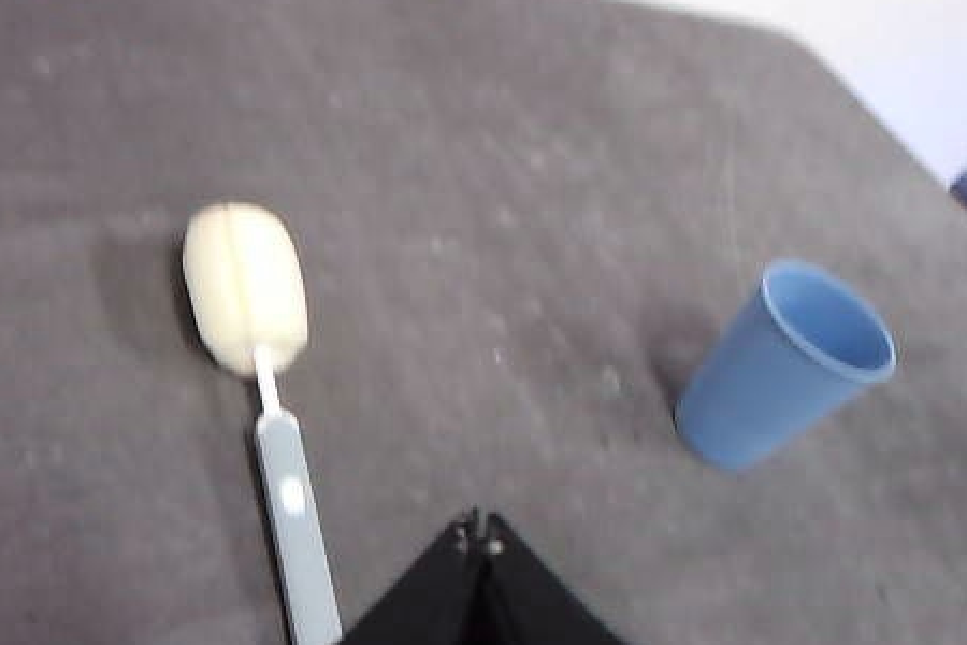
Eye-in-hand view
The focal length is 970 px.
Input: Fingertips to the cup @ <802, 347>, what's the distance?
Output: 38.5 cm
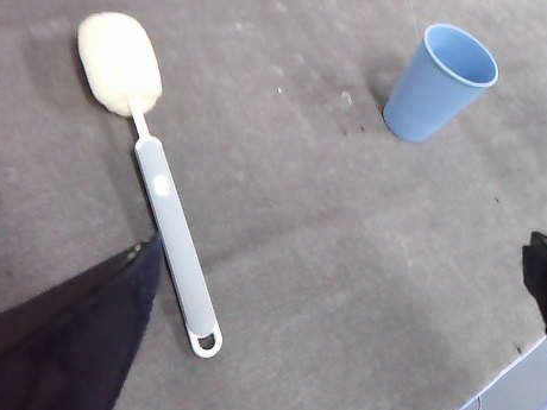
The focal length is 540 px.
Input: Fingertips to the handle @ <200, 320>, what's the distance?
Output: 25.2 cm
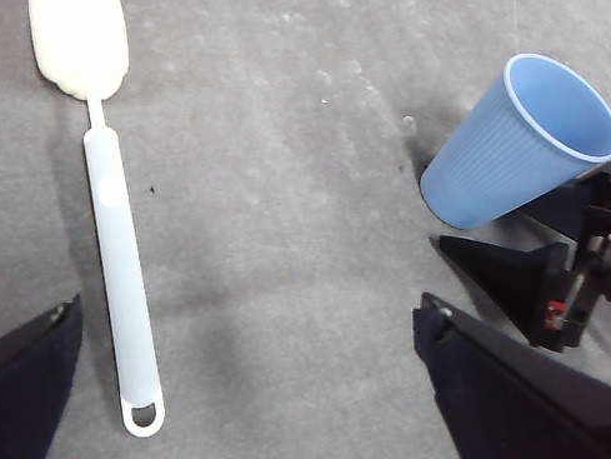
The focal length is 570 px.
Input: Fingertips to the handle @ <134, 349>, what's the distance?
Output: 15.4 cm
